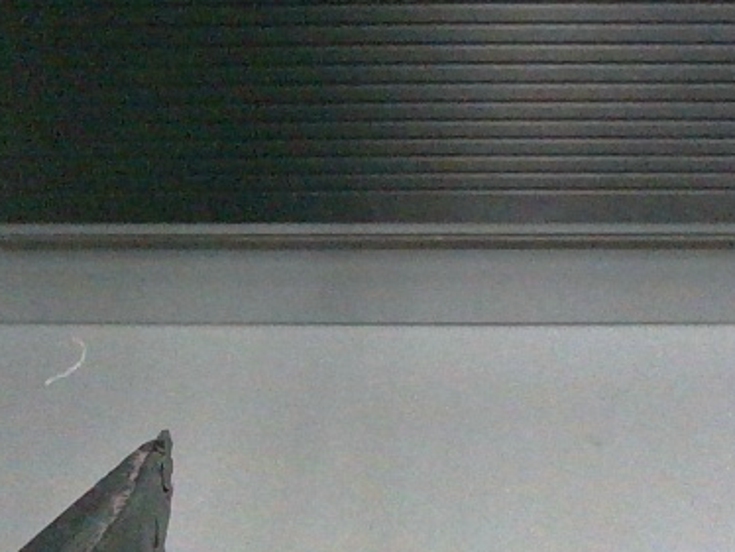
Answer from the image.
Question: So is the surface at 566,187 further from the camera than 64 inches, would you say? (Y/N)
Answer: N

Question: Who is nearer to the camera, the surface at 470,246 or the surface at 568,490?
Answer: surface at 568,490

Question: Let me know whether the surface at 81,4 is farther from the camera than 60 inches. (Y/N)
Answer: N

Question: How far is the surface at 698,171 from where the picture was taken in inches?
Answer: 37.2

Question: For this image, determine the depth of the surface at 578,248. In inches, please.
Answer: 40.0

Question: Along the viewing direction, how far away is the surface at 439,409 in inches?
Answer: 40.6

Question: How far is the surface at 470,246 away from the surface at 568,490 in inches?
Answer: 13.6

